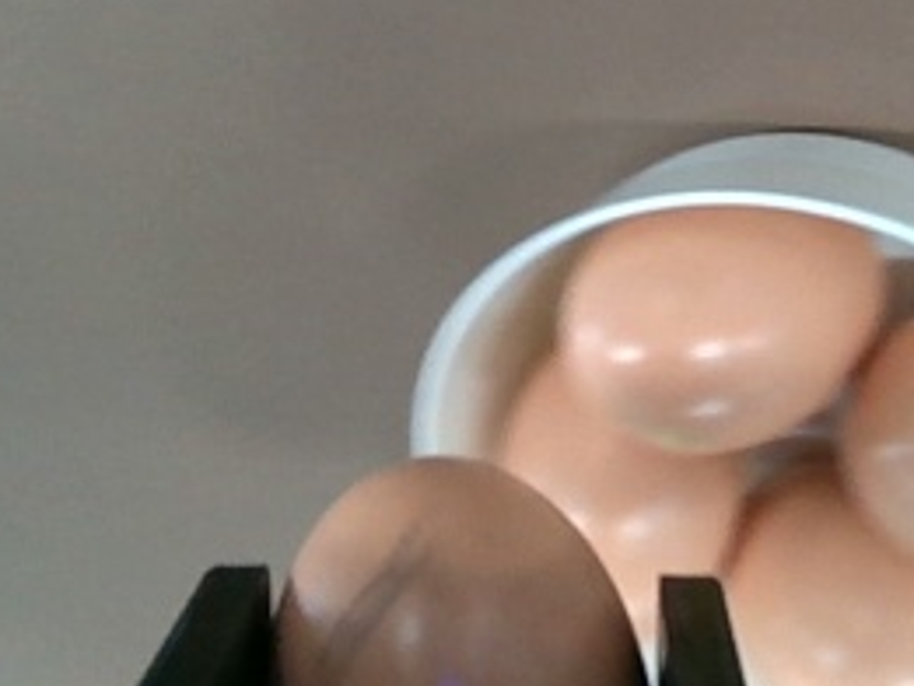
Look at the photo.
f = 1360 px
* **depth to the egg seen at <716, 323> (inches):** 7.9
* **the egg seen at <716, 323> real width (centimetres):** 4.9
